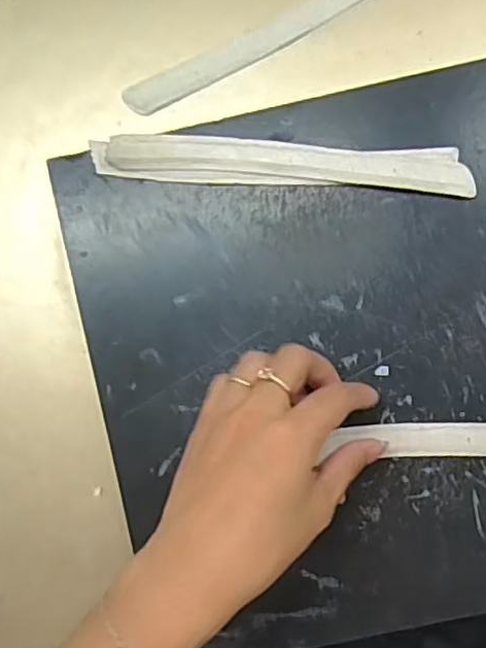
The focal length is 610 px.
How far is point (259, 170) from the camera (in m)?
0.34
